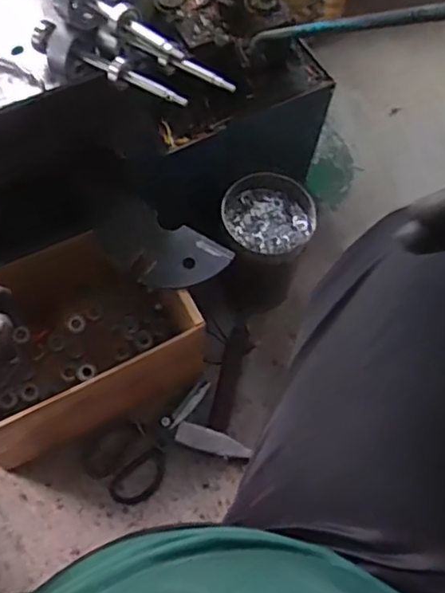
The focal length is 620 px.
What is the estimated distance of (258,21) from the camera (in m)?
0.774

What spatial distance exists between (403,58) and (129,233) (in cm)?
74.7

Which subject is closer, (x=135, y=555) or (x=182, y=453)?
(x=135, y=555)

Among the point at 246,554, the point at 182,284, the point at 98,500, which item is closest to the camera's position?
the point at 246,554

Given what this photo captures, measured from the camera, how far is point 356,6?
1496 millimetres

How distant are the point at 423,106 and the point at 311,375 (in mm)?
926

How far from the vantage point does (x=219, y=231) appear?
82.3 centimetres

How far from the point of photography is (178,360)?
0.888 metres

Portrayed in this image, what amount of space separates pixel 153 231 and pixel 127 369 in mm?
199

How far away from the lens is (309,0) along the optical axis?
116.2 cm

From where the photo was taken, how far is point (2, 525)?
2.809 feet

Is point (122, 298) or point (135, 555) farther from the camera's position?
point (122, 298)

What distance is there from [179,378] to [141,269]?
0.185m

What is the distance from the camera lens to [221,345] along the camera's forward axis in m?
0.981

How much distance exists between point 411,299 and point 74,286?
616 millimetres

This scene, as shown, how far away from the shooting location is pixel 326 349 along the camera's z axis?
0.523 meters

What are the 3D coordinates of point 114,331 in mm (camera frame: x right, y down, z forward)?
(-166, 53, 954)

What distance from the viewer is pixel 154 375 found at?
88.4 cm

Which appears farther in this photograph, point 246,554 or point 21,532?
point 21,532

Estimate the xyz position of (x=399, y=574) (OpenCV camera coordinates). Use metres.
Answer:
(0.125, 0.194, 0.452)

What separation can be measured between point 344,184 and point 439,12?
29.16 inches

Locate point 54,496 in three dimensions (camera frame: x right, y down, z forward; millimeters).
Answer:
(-233, 276, 880)

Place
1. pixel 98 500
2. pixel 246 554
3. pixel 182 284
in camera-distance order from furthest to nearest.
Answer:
pixel 98 500 > pixel 182 284 > pixel 246 554
